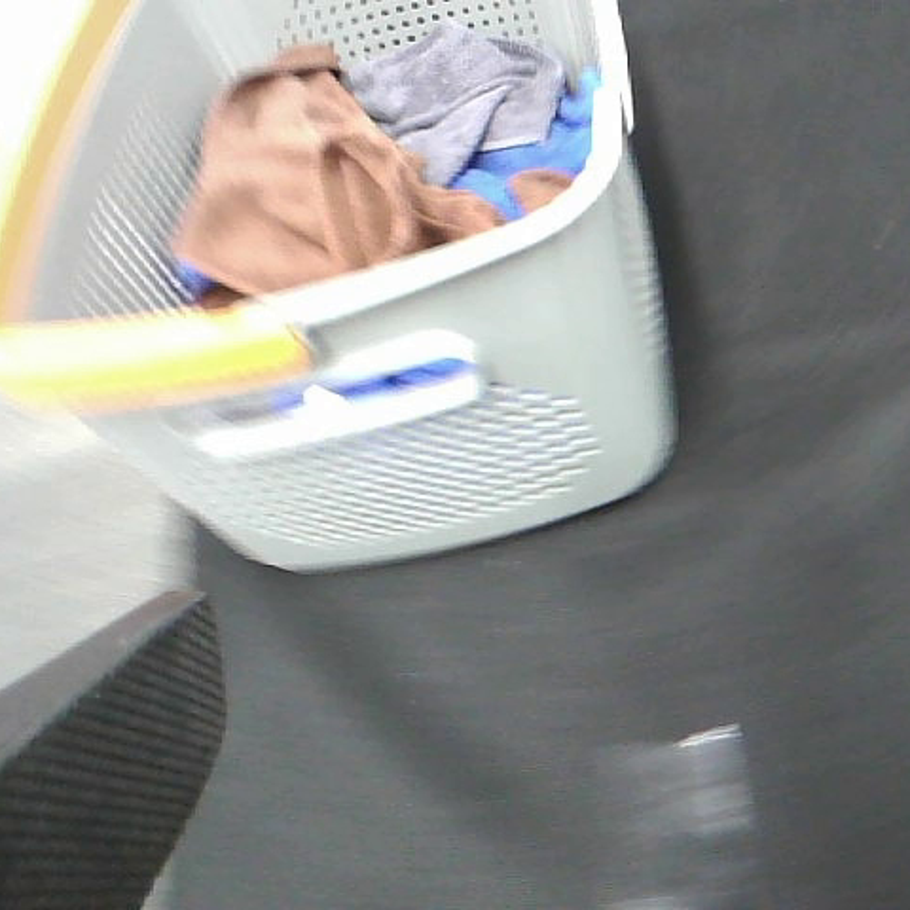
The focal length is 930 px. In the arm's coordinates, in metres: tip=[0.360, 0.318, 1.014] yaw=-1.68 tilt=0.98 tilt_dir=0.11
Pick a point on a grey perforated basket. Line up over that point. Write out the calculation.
Grey perforated basket: pixel (541, 380)
Where the gripper would land: (805, 902)
Gap right in the picture ≈ -0.069 m
Gap up in the picture ≈ 0.169 m
Picture right, in the arm's axes = (cos(yaw), sin(yaw)) = (cos(-1.68), sin(-1.68)) = (-0.109, -0.994)
Picture up, in the arm's axes = (-sin(yaw), cos(yaw)) = (0.994, -0.109)
Move = gap right × picture right + gap up × picture up = -0.069 × (-0.109, -0.994) + 0.169 × (0.994, -0.109) = (0.176, 0.050) m
New position = tip + move = (0.360, 0.318) + (0.176, 0.050) = (0.536, 0.368) m
Distance to move = √(0.176² + 0.050²) = 0.183 m
Lined up before the move (within 0.02 m)? 0.183 ≥ 0.02, so no
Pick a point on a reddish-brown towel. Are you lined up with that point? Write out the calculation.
Reddish-brown towel: pixel (304, 181)
Where the gripper would land: (805, 902)
Gap right in the picture ≈ -0.203 m
Gap up in the picture ≈ 0.322 m
Picture right, in the arm's axes = (cos(yaw), sin(yaw)) = (cos(-1.68), sin(-1.68)) = (-0.109, -0.994)
Picture up, in the arm's axes = (-sin(yaw), cos(yaw)) = (0.994, -0.109)
Move = gap right × picture right + gap up × picture up = -0.203 × (-0.109, -0.994) + 0.322 × (0.994, -0.109) = (0.342, 0.167) m
New position = tip + move = (0.360, 0.318) + (0.342, 0.167) = (0.702, 0.485) m
Distance to move = √(0.342² + 0.167²) = 0.381 m
Lined up (within 0.02 m)? 0.381 ≥ 0.02, so no
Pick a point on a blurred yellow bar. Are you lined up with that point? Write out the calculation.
Blurred yellow bar: pixel (143, 361)
Where the gripper would land: (805, 902)
Gap right in the picture ≈ -0.181 m
Gap up in the picture ≈ 0.146 m
Picture right, in the arm's axes = (cos(yaw), sin(yaw)) = (cos(-1.68), sin(-1.68)) = (-0.109, -0.994)
Picture up, in the arm's axes = (-sin(yaw), cos(yaw)) = (0.994, -0.109)
Move = gap right × picture right + gap up × picture up = -0.181 × (-0.109, -0.994) + 0.146 × (0.994, -0.109) = (0.165, 0.164) m
New position = tip + move = (0.360, 0.318) + (0.165, 0.164) = (0.525, 0.482) m
Distance to move = √(0.165² + 0.164²) = 0.233 m
Lined up (within 0.02 m)? 0.233 ≥ 0.02, so no
